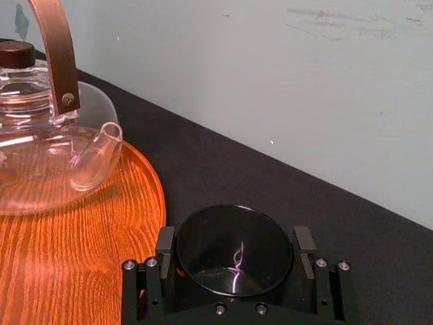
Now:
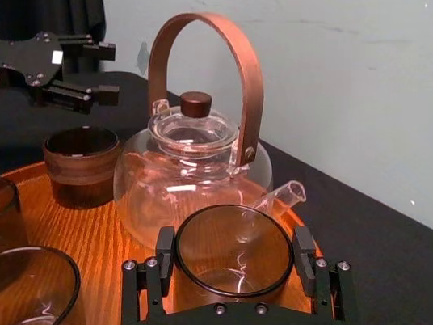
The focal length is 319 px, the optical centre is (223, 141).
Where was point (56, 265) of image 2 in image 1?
out of view
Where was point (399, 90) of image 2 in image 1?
[249, 36]
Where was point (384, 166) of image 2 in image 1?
[246, 111]
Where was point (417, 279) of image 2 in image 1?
[259, 206]
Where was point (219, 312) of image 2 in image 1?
on the gripper
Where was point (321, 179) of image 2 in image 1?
[195, 131]
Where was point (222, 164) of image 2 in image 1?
[47, 114]
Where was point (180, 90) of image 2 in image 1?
hidden
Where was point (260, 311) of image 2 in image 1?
on the gripper
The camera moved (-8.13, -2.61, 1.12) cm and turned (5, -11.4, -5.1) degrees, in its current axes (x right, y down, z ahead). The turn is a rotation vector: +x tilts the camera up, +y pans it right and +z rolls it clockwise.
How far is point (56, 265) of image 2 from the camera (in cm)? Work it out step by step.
Same point in image 1: out of view, so can't triangulate
Depth ≈ 18.6 cm
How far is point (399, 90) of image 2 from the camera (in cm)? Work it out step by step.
Same point in image 1: (249, 36)
Lens distortion: small
Corrected for the turn = (249, 36) rotated by (-5, 11.4, 5.1) degrees = (322, 68)
Shift in x = 322 − 399 = -77 px
Pixels from centre = 322 − 223 = 99 px
Depth = (focal length × move right − pixels from centre × move ahead) ÷ shift = (319 × (-8.13) − 99 × 1.12) ÷ (-77) = (-2593.47 − 110.88) ÷ (-77) = -2704.35 ÷ (-77) = 35.1 cm
